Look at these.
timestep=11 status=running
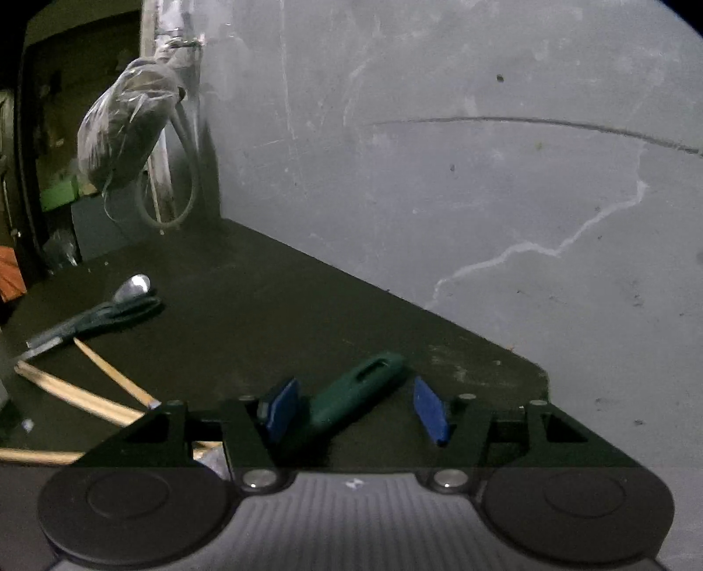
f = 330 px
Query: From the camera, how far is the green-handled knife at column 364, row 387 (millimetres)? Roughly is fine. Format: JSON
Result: {"result_mm": 160}
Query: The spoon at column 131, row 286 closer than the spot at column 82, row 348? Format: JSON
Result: {"result": false}
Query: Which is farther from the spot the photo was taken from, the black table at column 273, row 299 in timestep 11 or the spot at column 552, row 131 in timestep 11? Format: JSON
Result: {"result": "black table at column 273, row 299 in timestep 11"}
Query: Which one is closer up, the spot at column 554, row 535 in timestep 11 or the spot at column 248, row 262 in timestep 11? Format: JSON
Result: {"result": "spot at column 554, row 535 in timestep 11"}
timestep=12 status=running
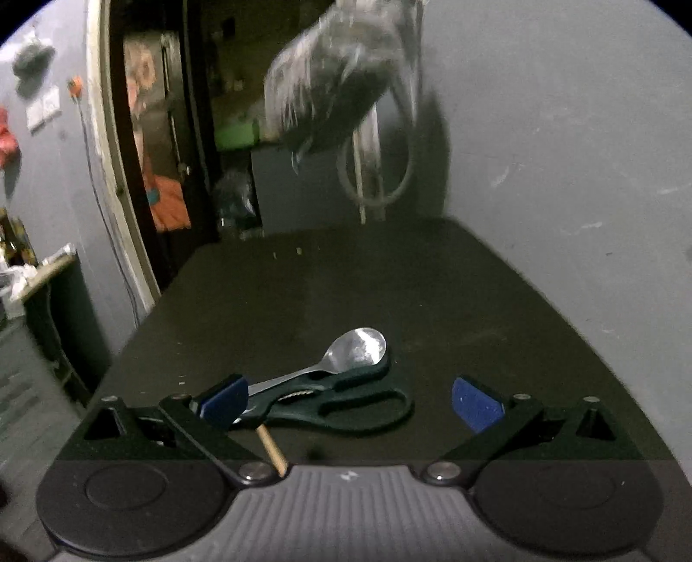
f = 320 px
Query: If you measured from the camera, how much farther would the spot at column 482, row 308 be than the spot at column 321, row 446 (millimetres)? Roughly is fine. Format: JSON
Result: {"result_mm": 117}
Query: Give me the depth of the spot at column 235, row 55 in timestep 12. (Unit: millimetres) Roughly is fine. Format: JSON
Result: {"result_mm": 1414}
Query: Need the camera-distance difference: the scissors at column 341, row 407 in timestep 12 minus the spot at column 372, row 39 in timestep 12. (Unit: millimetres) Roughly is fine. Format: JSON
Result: {"result_mm": -150}
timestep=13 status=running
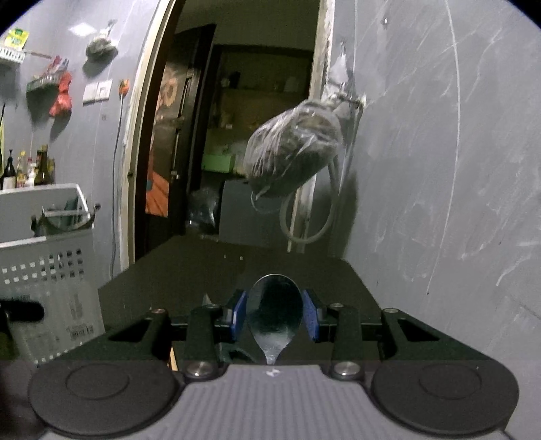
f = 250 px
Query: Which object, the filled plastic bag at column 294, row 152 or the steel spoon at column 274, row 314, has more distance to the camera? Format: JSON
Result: {"result": "filled plastic bag"}
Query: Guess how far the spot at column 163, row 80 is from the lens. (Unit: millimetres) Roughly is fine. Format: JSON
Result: {"result_mm": 1445}
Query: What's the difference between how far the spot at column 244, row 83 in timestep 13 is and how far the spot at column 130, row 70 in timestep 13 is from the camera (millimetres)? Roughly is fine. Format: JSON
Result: {"result_mm": 1126}
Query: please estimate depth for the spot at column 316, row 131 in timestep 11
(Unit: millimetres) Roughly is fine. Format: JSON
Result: {"result_mm": 293}
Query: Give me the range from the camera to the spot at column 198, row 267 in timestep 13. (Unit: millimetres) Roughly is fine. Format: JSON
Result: {"result_mm": 479}
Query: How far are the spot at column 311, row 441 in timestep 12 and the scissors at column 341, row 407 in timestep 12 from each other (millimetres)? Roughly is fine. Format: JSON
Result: {"result_mm": 33}
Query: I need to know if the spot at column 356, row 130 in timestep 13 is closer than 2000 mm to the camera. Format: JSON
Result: {"result": true}
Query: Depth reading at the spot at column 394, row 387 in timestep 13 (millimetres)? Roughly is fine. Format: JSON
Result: {"result_mm": 44}
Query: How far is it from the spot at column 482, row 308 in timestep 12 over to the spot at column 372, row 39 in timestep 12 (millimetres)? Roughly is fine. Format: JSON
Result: {"result_mm": 420}
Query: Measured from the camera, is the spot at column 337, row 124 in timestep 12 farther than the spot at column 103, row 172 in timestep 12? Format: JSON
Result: {"result": false}
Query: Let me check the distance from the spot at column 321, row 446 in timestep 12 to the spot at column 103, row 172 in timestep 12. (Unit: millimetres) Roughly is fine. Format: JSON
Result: {"result_mm": 938}
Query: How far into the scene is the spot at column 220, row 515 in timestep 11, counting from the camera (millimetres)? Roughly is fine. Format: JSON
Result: {"result_mm": 44}
